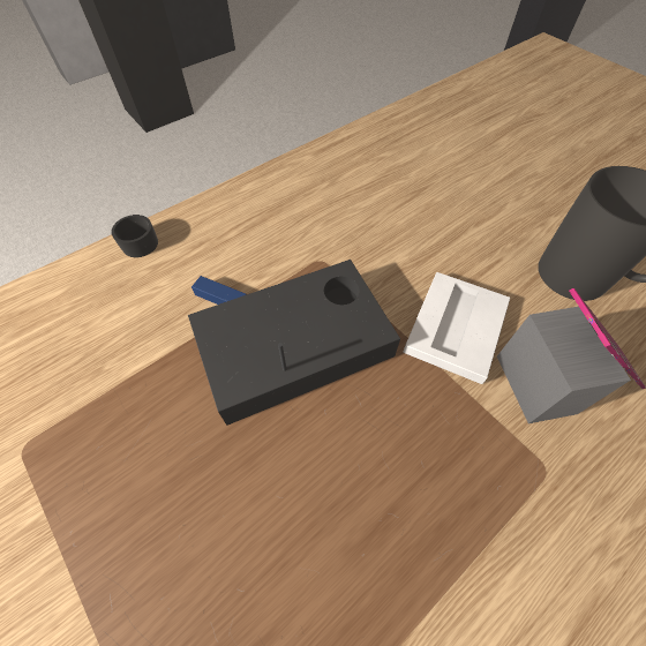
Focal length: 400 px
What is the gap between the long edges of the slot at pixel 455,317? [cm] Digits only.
2.9

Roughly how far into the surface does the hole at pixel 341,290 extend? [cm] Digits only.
2.1

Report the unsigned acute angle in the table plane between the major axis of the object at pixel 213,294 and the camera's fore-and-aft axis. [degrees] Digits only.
64

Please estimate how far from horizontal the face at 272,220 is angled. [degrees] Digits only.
0

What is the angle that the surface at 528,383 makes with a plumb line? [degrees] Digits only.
0

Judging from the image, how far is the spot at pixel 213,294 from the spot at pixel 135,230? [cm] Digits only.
17.2

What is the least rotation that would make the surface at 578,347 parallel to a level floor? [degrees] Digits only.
0

